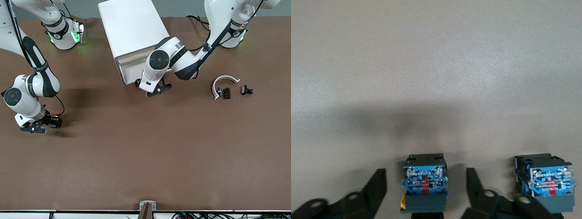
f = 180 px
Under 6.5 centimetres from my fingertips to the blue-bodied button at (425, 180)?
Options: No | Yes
Yes
